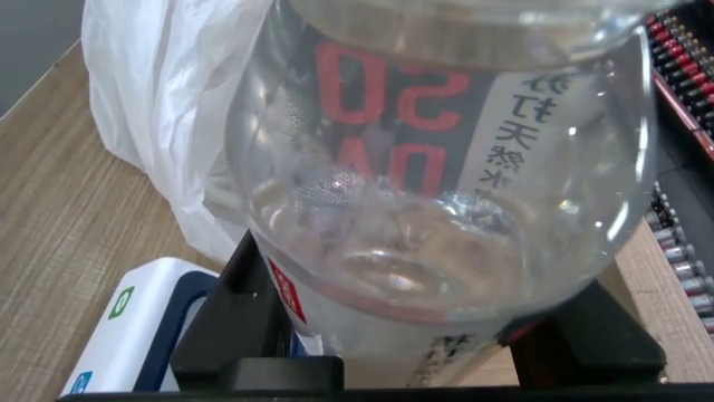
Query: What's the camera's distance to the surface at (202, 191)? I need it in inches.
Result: roughly 8.7 in
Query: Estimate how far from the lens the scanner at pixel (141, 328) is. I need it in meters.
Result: roughly 0.181 m
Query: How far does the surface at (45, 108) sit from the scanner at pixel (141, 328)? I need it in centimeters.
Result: roughly 16.8 cm
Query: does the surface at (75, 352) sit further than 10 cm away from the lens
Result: yes
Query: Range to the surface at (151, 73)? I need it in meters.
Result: roughly 0.235 m
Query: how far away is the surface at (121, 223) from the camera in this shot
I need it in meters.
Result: roughly 0.245 m
